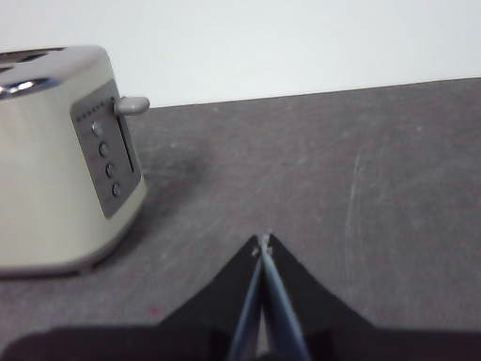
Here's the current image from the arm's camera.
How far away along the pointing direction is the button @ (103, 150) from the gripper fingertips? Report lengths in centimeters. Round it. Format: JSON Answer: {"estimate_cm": 25}
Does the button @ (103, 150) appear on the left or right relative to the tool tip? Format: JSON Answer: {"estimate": "left"}
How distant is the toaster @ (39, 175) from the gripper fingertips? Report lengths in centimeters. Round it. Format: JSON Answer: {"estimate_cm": 27}
